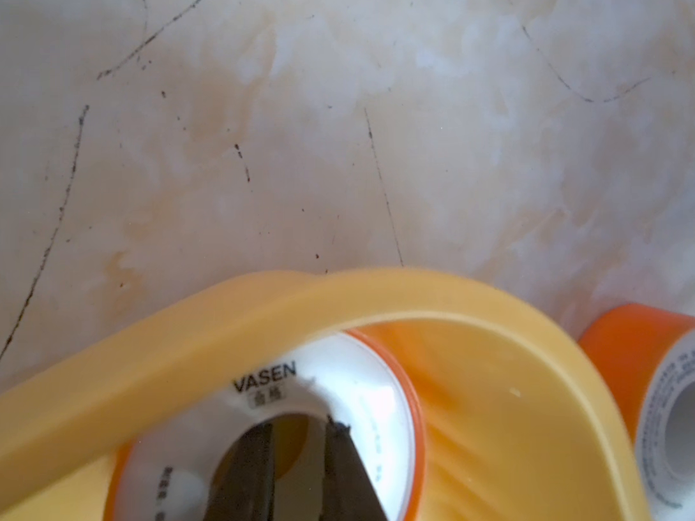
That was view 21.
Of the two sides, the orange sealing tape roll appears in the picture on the right.
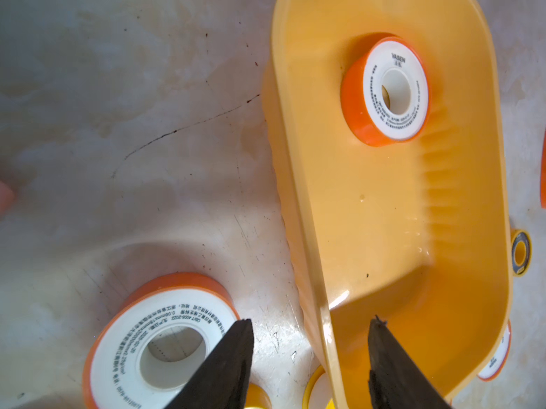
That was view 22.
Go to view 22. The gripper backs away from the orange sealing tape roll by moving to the left.
